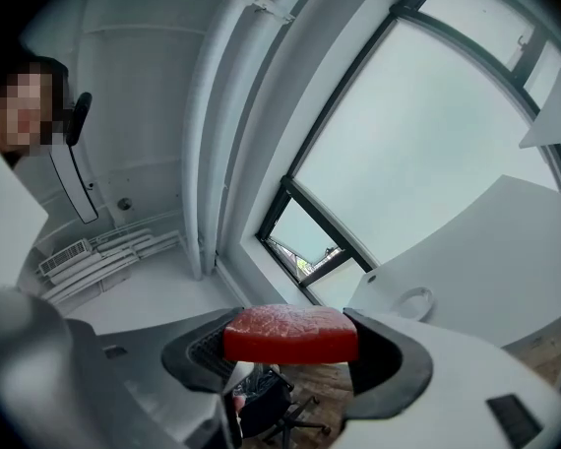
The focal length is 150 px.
| point (278,198) minus point (395,208) depth | 0.67 m |
| camera-to-point (284,266) distance | 1.78 m |
| point (187,257) distance from viewpoint | 2.32 m |
| point (297,150) depth from viewpoint | 1.15 m |
